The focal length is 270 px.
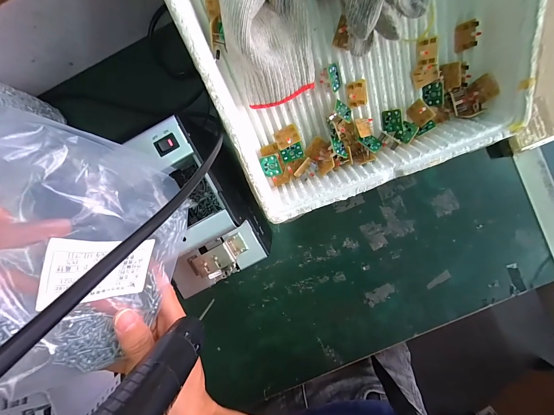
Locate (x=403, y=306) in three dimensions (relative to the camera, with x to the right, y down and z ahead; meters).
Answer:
(0.195, 0.152, 0.418)

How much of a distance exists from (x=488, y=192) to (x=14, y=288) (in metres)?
0.520

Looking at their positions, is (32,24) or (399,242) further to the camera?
(399,242)

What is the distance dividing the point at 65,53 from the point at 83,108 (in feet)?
0.297

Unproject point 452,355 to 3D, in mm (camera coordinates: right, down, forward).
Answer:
(855, 720, 1322)

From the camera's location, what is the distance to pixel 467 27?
305mm

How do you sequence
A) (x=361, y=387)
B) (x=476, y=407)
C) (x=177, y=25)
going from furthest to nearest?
(x=476, y=407) → (x=361, y=387) → (x=177, y=25)

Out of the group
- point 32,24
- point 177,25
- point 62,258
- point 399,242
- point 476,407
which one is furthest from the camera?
point 476,407

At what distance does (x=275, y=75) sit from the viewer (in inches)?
11.28

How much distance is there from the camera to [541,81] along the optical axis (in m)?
0.352

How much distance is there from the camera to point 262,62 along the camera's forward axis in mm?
268

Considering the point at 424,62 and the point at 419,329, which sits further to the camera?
the point at 419,329

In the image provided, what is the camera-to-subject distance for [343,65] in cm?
31.9

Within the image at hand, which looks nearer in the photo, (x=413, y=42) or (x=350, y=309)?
(x=413, y=42)

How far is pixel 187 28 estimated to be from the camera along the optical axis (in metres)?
0.234

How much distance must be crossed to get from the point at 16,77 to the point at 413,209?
0.568 metres

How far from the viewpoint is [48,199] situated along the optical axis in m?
0.176

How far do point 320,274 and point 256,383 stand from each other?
0.713 ft

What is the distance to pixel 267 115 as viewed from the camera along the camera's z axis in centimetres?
34.0

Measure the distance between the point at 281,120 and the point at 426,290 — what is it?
33.2 centimetres

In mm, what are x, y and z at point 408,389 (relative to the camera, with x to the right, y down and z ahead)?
(220, 305, 455)

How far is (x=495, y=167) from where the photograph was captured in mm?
383
